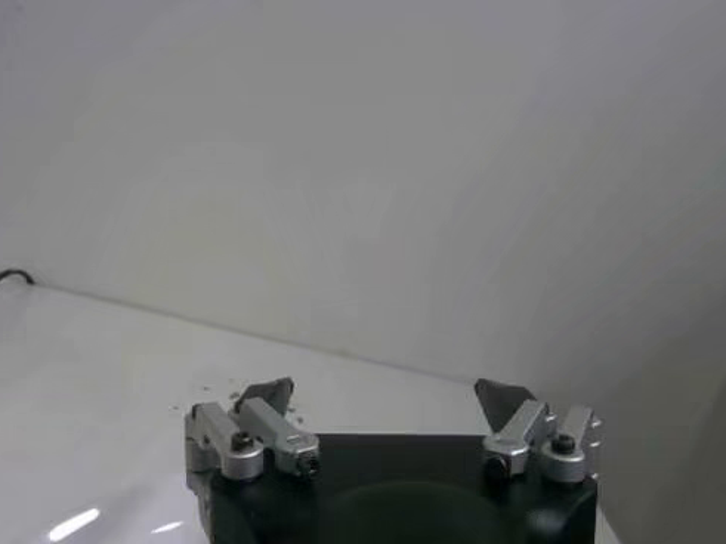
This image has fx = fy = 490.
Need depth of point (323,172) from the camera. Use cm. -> Its depth is about 56.3 centimetres.
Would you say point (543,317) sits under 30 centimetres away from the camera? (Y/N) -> N.
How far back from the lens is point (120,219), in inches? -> I'd say 23.4 inches.
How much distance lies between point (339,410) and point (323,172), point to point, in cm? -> About 26.7 centimetres.
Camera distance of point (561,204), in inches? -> The depth is 21.7 inches.
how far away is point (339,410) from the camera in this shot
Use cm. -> It's 48.2 centimetres away.
